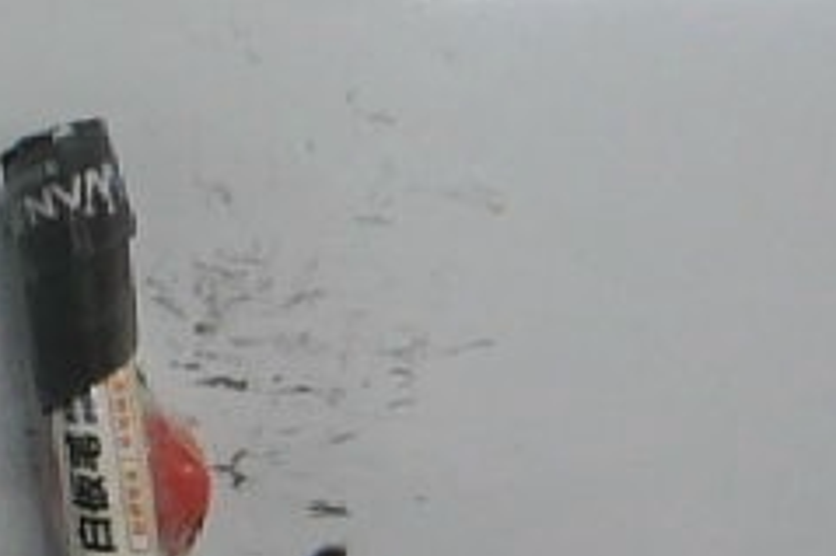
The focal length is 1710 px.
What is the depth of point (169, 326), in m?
0.314
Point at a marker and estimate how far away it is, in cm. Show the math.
Position in the image: (61, 176)
Edge pixels: (48, 423), (145, 407)
Size in the image = sqrt((145 - 48)^2 + (423 - 407)^2) = 98 px
True size: about 1.7 cm
Distance = focal length * true size / size in the image = 1710 * 1.7 / 98 = 29.7 cm
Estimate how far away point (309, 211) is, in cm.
31.0
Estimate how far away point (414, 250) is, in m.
0.311
